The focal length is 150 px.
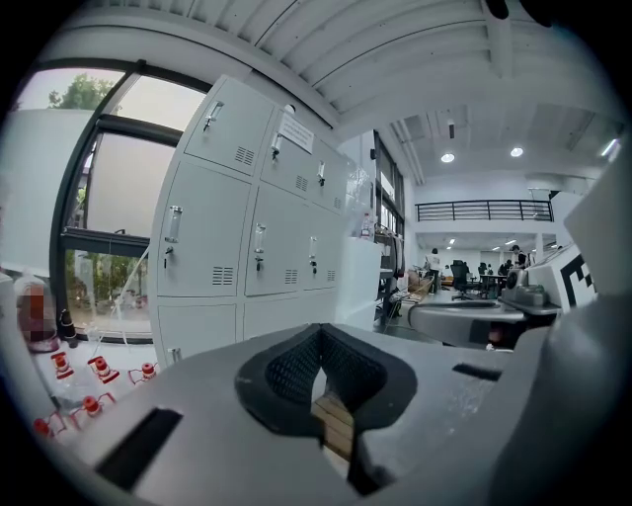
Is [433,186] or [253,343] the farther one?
[433,186]

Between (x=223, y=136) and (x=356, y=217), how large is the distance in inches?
37.93

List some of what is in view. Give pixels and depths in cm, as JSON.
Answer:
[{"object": "lockers", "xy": [248, 237], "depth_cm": 51.8}]

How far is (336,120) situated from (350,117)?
16.7 centimetres

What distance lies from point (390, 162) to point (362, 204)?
186.85 inches

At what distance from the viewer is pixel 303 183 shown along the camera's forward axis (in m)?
0.697

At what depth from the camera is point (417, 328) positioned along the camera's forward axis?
11.4 centimetres

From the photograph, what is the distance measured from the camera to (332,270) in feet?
2.893

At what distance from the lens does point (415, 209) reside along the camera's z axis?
5.816 metres

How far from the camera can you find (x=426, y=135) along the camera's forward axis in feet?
11.501

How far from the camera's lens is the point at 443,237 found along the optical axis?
5241 mm

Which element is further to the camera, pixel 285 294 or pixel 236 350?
pixel 285 294

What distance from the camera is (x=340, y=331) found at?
0.093m

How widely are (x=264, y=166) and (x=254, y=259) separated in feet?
1.242

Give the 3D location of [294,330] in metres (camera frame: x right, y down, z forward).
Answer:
(-0.015, 0.054, 0.095)

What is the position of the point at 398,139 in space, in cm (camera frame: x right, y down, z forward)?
(268.0, -373.6, 386.3)

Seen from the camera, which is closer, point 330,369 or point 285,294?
point 330,369

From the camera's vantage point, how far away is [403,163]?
459.7 cm
